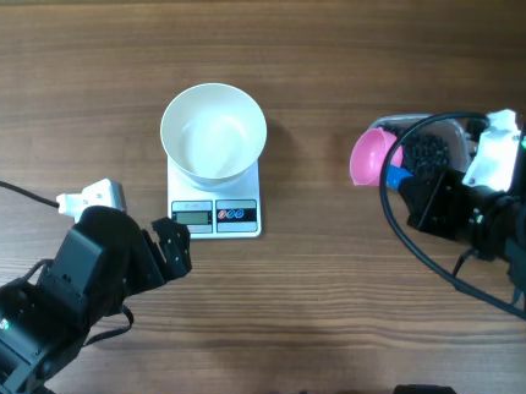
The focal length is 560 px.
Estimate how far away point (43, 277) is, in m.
0.494
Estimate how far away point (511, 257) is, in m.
0.447
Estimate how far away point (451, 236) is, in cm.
55.9
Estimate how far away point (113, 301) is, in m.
0.557
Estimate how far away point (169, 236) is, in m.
0.608
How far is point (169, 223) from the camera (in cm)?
60.5
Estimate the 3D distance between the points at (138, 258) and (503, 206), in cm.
35.5
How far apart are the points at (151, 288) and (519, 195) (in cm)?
36.1
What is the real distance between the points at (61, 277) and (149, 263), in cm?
13.0
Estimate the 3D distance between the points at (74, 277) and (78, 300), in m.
0.021
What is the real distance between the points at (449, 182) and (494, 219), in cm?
6.0
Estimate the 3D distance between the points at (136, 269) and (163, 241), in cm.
4.2
